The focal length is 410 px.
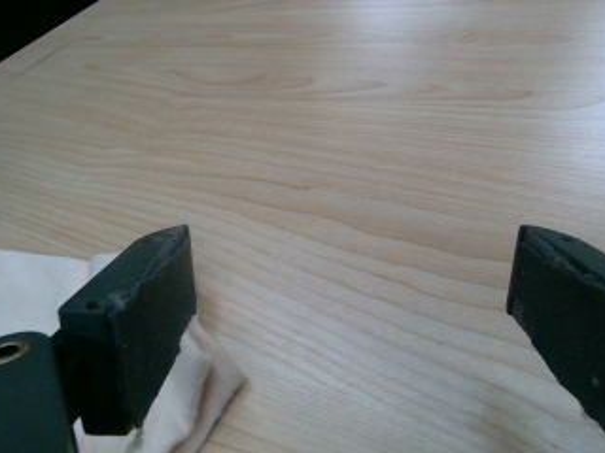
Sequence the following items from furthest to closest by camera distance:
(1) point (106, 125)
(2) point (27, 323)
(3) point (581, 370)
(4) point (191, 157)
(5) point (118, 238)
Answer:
(1) point (106, 125), (4) point (191, 157), (5) point (118, 238), (2) point (27, 323), (3) point (581, 370)

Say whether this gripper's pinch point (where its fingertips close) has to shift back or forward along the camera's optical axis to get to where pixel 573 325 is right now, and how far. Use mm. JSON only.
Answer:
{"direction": "back", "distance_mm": 40}

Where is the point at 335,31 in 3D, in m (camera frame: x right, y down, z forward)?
(0.026, -0.152, 0.318)

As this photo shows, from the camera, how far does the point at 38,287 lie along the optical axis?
0.665ft

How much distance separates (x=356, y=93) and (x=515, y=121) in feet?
0.310

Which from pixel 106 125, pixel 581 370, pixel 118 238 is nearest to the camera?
pixel 581 370

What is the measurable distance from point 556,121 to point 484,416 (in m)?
0.146

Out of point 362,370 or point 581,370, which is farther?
point 362,370

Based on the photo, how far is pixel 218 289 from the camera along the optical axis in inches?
7.06

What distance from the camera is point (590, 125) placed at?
7.27 inches

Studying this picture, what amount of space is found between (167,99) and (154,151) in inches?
2.61

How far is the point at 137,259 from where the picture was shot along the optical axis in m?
0.081

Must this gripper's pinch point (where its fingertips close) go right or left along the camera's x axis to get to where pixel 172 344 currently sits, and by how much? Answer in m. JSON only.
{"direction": "left", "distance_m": 0.040}

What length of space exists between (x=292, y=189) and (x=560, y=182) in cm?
12.1

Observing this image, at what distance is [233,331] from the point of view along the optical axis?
0.164m

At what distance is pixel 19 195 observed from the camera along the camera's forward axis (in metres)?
0.275

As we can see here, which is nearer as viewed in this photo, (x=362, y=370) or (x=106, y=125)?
(x=362, y=370)

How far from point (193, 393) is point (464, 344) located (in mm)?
93

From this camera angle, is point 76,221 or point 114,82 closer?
point 76,221

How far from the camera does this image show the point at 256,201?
211 mm

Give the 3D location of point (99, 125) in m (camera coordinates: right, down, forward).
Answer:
(-0.152, -0.076, 0.313)

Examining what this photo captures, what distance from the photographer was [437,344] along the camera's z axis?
0.138 metres

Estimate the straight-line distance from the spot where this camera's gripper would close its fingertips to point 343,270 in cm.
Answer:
5.8

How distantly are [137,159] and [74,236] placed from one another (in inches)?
2.51

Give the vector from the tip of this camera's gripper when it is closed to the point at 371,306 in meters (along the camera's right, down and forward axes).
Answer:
(0.013, 0.024, 0.042)

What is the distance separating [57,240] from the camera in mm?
232

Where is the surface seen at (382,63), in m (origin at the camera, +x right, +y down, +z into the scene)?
(0.053, -0.108, 0.268)
